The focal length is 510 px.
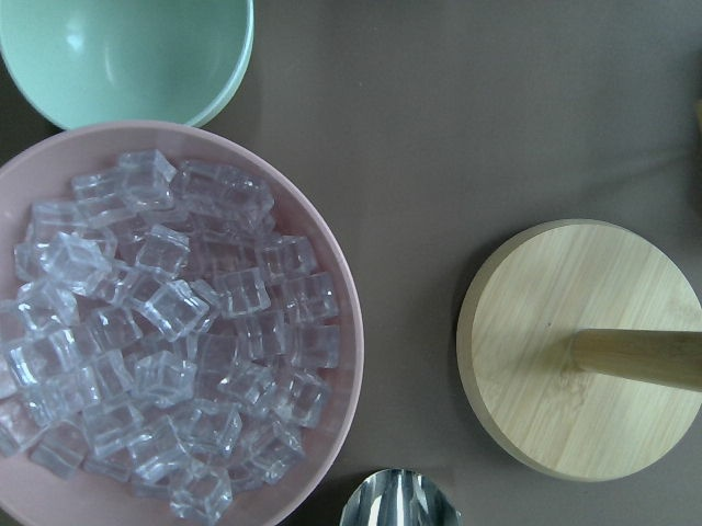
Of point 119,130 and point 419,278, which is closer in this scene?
point 119,130

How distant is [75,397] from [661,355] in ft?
0.920

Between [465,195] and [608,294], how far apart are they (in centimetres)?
10.2

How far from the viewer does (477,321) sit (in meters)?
0.297

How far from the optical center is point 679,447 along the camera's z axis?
32.2 centimetres

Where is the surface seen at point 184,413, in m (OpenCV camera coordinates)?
(-0.087, 0.079, 0.263)

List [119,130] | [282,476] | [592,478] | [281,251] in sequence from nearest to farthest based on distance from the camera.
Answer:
[119,130]
[282,476]
[281,251]
[592,478]

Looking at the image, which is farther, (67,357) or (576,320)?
(576,320)

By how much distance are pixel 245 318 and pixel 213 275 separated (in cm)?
3.0

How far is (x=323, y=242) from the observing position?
9.13 inches

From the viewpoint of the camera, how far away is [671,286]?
11.97 inches

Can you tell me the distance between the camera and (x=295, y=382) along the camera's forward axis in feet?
0.864

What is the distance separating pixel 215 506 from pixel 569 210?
0.860ft

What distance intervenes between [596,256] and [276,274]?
18.7 cm

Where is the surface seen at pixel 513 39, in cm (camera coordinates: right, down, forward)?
(9.9, -13.6, 31.0)

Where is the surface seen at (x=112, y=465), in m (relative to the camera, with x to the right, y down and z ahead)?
(-0.124, 0.105, 0.261)

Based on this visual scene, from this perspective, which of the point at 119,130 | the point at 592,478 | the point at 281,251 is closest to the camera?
the point at 119,130

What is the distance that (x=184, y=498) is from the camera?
25.1cm

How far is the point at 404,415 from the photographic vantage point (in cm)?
32.3

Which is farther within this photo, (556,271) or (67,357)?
(556,271)

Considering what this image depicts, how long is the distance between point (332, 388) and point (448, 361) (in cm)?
10.3

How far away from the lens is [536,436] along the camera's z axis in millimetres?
293

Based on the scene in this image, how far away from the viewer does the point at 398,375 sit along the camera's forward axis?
32.2 centimetres
